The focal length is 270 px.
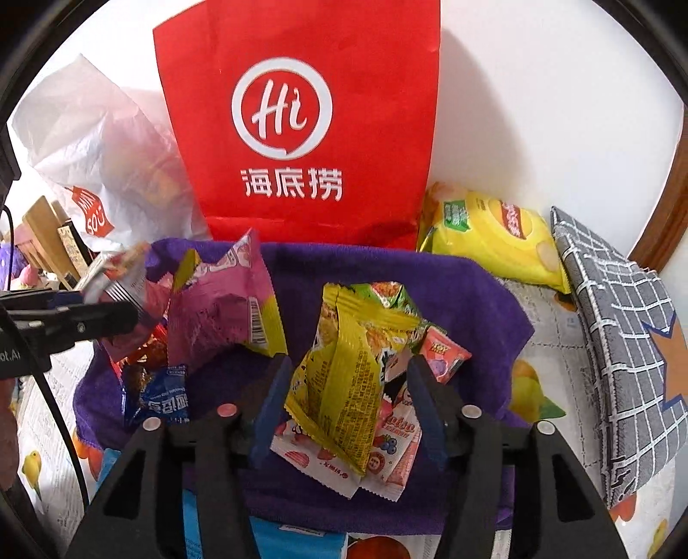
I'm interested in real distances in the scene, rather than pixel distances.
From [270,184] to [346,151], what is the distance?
0.076 metres

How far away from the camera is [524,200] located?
283 mm

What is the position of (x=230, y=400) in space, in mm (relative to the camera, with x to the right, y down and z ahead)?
(-88, 80, 171)

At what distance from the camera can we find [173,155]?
23.2cm

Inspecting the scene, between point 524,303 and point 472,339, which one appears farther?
point 524,303

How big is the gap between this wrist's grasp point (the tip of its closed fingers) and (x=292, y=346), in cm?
8.6

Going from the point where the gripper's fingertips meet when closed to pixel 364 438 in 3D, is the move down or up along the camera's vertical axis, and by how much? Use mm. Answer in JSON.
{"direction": "down", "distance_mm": 31}

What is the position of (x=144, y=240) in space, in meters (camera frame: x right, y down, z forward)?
(-0.247, -0.063, 0.244)

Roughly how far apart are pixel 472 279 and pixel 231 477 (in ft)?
0.703

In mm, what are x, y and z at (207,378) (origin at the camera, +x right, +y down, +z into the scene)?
(-112, 68, 181)

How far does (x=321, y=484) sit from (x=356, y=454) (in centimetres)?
5.0

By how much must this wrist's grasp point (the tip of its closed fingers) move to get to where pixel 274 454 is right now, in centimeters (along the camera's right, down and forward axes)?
(-5.1, 7.0, 1.7)

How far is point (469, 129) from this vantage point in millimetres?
235

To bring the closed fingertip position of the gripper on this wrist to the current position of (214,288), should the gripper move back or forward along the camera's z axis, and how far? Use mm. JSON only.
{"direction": "forward", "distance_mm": 37}

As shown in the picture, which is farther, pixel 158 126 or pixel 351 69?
pixel 158 126

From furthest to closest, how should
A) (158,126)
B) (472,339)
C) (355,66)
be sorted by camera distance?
(158,126) → (472,339) → (355,66)

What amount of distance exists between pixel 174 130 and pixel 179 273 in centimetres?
13.8

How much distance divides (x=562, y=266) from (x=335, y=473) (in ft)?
0.992

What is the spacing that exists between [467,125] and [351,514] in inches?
14.32

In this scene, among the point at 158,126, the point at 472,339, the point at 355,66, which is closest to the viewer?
the point at 355,66

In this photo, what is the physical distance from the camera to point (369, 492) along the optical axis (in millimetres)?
127

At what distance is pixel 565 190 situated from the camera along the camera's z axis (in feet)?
0.829

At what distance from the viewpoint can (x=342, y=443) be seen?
0.114m

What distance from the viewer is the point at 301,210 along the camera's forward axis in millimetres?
224

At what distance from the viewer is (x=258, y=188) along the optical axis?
0.215 meters

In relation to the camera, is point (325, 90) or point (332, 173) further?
point (332, 173)

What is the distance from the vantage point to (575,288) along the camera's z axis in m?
0.198
